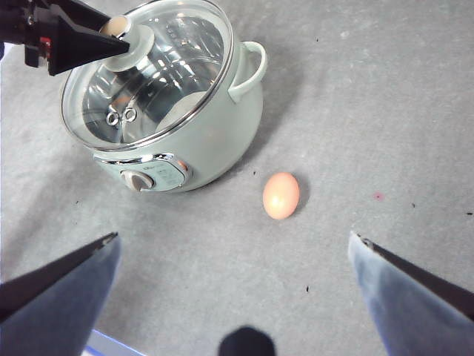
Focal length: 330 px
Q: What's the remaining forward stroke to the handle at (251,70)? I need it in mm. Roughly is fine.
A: Around 293 millimetres.
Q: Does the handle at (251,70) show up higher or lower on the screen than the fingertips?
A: Higher.
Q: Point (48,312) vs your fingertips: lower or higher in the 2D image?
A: Lower.
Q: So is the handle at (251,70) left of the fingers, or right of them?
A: Right.
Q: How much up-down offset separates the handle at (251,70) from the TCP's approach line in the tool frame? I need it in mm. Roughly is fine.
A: 47 millimetres up.
